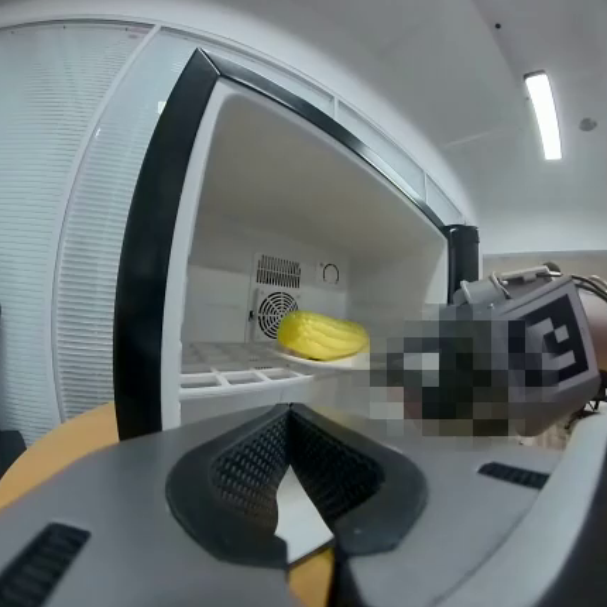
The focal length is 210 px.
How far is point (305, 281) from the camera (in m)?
0.375
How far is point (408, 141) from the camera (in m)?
1.442
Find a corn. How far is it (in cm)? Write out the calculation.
Position in the image: (315, 336)
Opposite edges: (318, 359), (328, 316)
Size in the image = sqrt((328 - 318)**2 + (359 - 316)**2) = 44 px
Actual size ~ 4.6 cm
Depth = focal length * actual size / size in the image = 210 * 4.6 / 44 = 22.0 cm
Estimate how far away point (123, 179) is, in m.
0.547
